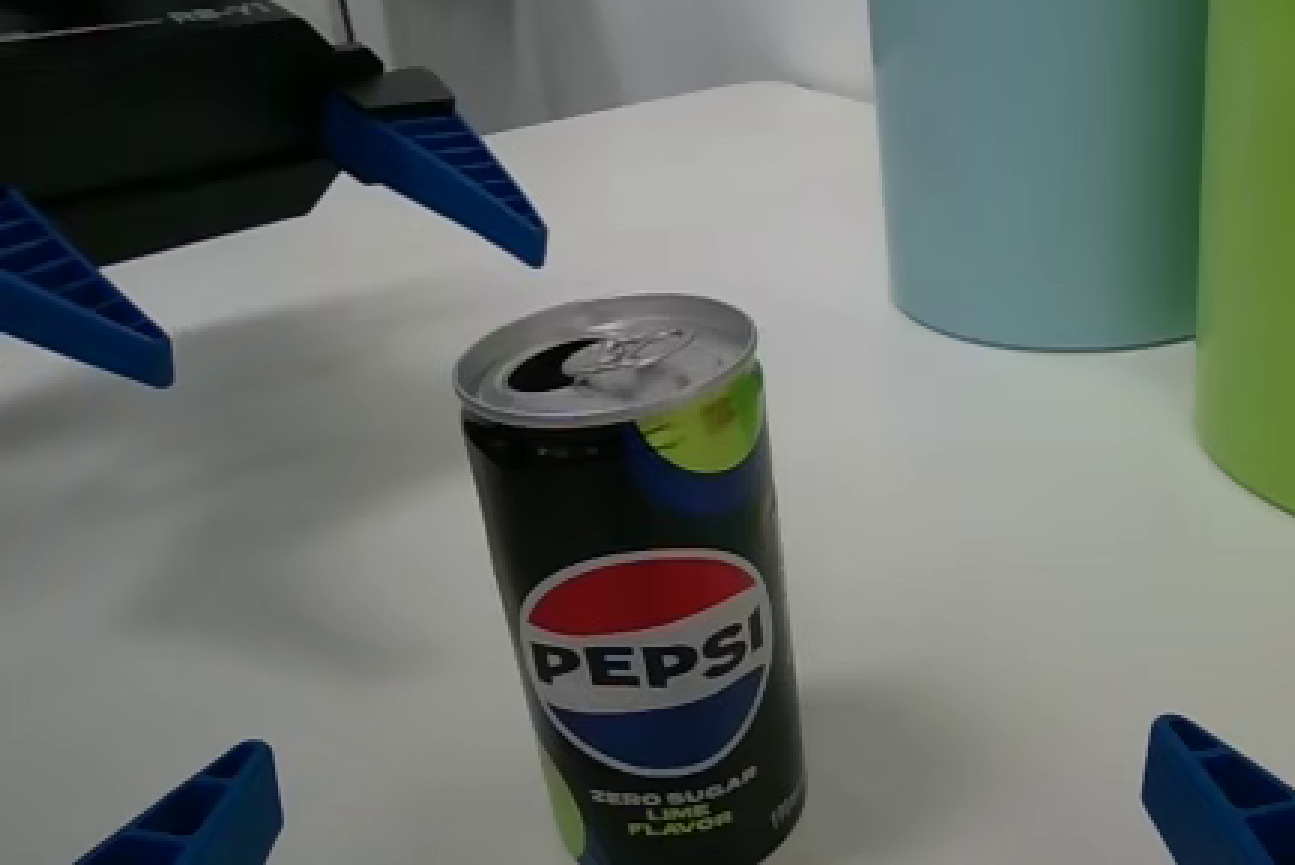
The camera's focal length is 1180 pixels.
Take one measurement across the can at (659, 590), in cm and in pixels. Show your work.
True span ≈ 4.8 cm
Opposite edges: (508, 616), (783, 570)
Span in pixels = √((783 - 508)² + (616 - 570)²) = 279 px
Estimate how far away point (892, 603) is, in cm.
29.8
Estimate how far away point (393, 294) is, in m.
0.577
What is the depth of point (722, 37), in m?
1.081
